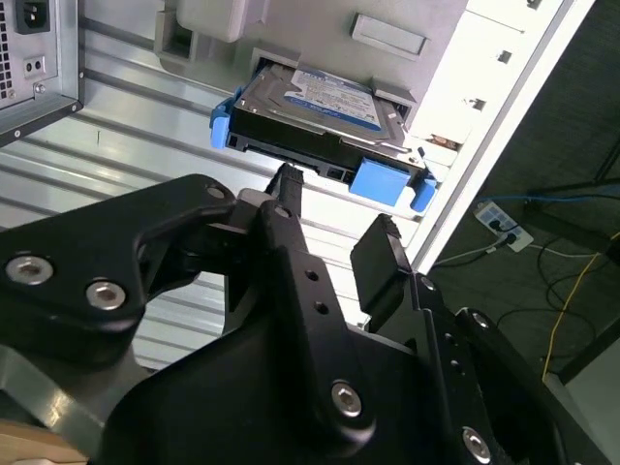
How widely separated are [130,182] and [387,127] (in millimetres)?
270

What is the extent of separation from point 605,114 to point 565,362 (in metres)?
1.120

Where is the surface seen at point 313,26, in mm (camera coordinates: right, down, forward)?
(4, -155, 292)

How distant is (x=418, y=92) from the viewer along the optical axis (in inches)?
12.46

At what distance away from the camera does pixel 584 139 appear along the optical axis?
1.155 m

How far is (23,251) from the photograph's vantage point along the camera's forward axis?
6.5cm

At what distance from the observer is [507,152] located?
46.80 inches

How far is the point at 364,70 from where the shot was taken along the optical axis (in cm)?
30.6

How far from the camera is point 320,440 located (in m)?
0.060

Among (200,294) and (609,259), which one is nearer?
(200,294)

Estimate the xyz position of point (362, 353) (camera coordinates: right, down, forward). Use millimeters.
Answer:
(12, 28, 87)

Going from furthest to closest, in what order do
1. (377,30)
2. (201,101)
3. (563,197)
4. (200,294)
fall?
(563,197) → (200,294) → (201,101) → (377,30)

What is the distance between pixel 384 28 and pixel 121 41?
0.211 metres

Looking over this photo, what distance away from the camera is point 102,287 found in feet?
0.218

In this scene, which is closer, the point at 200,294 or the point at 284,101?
the point at 284,101

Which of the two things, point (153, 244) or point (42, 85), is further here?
point (42, 85)

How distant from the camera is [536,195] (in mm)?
1229

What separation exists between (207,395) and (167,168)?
13.45 inches

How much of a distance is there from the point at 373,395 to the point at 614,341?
1.986m

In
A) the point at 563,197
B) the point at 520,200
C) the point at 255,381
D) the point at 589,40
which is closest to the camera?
the point at 255,381

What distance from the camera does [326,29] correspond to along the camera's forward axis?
0.292m

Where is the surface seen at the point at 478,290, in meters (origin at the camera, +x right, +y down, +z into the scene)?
(0.658, 0.235, 1.484)

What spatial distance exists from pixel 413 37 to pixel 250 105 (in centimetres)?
16.7
